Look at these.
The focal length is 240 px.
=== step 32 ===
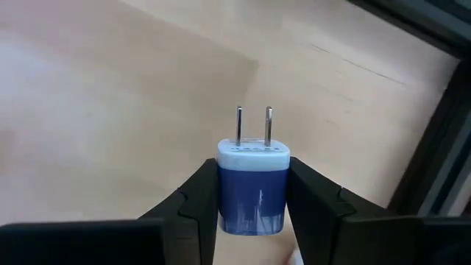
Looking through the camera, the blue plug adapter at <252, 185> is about 9.0 centimeters away.
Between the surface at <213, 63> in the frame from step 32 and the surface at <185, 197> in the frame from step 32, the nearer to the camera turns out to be the surface at <185, 197> in the frame from step 32.
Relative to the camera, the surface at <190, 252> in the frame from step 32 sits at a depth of 5.4 centimeters.
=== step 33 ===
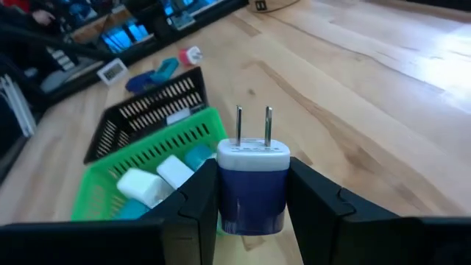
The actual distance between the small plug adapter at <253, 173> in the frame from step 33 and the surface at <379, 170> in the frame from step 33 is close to 15.6 centimeters.
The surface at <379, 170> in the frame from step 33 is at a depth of 19.6 centimeters.
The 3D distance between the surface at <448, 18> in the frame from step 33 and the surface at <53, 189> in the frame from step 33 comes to 58.2 centimeters.
